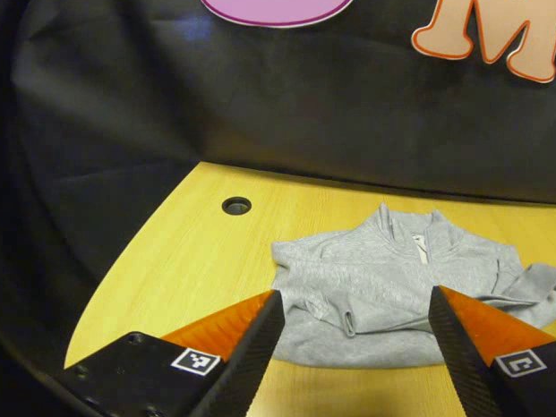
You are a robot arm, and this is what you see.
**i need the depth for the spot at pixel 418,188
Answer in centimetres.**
53 cm.

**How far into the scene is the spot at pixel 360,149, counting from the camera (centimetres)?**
50 cm.

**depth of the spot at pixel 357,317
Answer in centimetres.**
31 cm.

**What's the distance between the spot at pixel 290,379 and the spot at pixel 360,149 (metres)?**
0.43 m.

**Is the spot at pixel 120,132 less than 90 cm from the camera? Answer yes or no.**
Yes.

